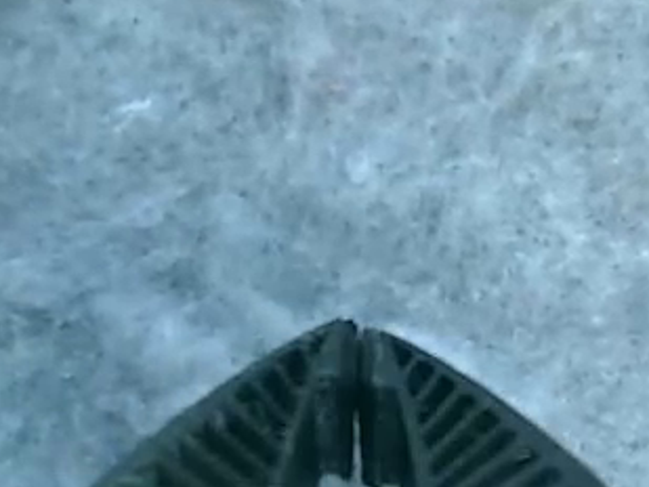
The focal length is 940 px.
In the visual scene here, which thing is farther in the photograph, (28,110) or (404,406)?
(28,110)

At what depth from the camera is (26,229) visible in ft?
0.47

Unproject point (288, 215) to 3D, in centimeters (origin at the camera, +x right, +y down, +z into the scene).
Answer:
(-0.5, -0.4, 14.1)

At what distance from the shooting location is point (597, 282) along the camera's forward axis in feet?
0.45

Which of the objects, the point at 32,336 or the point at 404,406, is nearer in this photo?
the point at 404,406

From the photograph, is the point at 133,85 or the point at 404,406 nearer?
the point at 404,406

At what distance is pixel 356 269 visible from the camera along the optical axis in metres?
0.14

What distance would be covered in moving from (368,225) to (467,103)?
0.02 metres

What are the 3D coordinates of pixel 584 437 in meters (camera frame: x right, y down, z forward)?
(0.037, 0.028, 0.135)

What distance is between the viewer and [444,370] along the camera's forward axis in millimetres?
115

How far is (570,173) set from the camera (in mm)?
139

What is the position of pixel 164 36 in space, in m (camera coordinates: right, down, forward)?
(-0.024, -0.032, 0.146)

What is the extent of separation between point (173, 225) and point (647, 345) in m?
0.07

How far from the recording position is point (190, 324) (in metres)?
0.14

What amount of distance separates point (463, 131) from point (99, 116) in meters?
0.05

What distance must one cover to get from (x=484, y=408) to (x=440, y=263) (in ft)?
0.11

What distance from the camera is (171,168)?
0.469 feet

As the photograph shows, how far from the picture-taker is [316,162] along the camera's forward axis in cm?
14.1

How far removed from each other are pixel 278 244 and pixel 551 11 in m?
0.06

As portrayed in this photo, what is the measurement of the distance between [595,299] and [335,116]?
4.7cm

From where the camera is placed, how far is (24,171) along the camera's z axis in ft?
0.47
